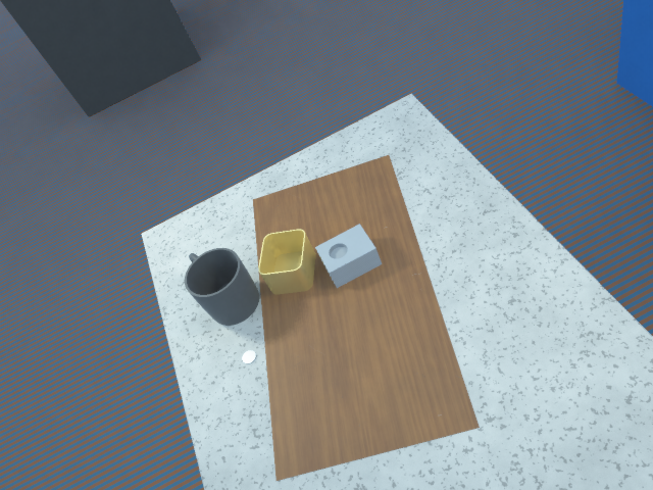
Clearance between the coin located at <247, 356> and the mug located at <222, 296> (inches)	2.0
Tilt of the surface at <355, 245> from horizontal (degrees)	0
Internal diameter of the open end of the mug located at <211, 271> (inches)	3.0
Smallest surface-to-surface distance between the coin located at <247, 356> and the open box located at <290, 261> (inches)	3.6
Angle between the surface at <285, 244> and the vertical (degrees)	0
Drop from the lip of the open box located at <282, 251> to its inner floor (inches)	1.9
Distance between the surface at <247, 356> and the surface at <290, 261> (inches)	6.3
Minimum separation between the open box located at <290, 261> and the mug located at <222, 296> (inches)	0.6
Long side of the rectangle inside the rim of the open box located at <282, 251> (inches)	2.8
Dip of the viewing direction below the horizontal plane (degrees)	47
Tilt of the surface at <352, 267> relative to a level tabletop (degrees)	89
